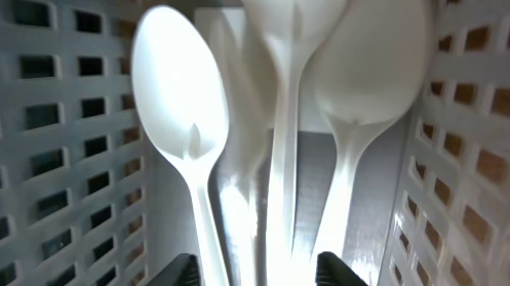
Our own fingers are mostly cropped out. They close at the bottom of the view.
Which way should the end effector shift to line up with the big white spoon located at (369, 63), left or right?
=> Right, that's it.
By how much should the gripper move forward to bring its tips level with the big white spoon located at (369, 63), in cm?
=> 5 cm in the pointing direction.
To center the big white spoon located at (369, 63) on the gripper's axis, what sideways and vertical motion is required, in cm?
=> It's 4 cm to the right and 5 cm up in the gripper's frame.
